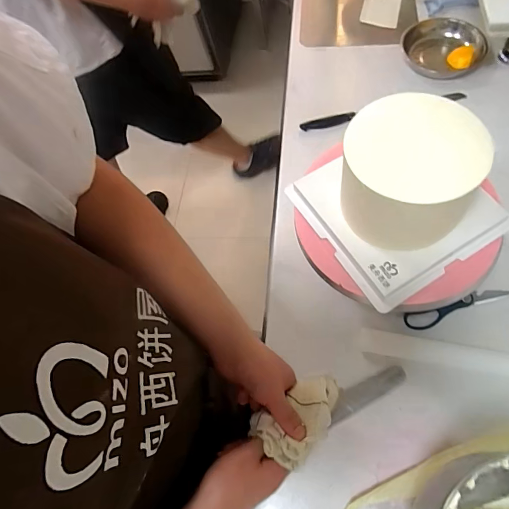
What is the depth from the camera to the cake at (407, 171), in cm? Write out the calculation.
Edges: (414, 92), (414, 250)
Real size parallel to the image plane ≈ 19.9 cm
Size in the image = 250 − 92 = 158 px
Focal length ≈ 360 px
Depth = focal length × real size ÷ size in the image = 360 × 19.9 ÷ 158 = 45.3 cm
